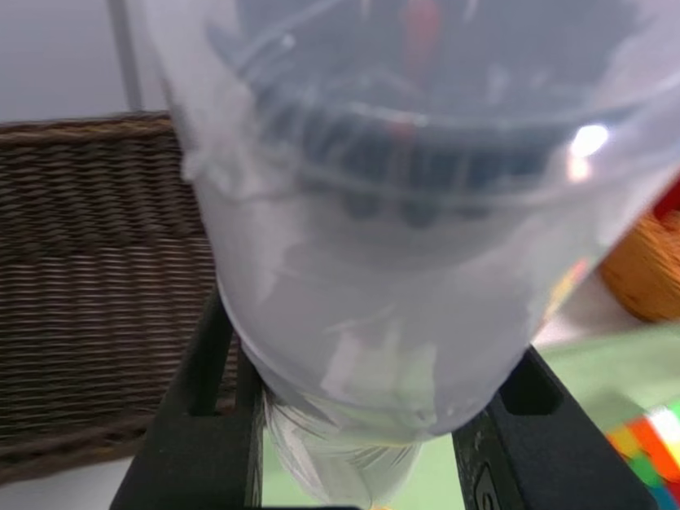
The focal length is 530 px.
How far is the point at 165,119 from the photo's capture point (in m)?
0.320

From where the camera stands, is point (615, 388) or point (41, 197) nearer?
point (41, 197)

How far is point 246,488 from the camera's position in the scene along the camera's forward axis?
67 millimetres

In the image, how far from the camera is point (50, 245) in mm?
352

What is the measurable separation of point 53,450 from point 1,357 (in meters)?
0.135

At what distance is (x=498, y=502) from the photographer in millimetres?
75

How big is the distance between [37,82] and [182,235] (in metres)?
0.141

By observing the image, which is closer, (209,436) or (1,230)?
(209,436)

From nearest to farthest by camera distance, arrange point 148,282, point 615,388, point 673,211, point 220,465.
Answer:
point 220,465, point 148,282, point 615,388, point 673,211

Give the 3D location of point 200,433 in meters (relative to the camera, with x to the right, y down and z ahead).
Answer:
(-0.020, 0.026, 0.074)

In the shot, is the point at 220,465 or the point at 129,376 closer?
the point at 220,465

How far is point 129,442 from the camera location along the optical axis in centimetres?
22.5

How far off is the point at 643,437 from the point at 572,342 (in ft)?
0.294

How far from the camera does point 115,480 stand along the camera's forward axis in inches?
11.90

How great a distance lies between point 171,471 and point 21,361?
0.308 m

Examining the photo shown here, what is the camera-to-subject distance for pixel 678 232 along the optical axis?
1.584ft

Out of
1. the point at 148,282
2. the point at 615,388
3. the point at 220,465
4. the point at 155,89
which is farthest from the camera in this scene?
the point at 615,388

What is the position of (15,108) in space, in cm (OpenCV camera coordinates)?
(-18.8, -8.5, 29.3)

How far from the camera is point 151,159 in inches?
13.05

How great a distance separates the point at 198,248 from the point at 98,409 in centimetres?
13.2

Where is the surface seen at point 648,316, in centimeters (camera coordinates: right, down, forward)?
(23.9, 4.8, 42.2)

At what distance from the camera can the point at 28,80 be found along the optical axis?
0.281m

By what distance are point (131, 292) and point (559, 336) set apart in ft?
1.051
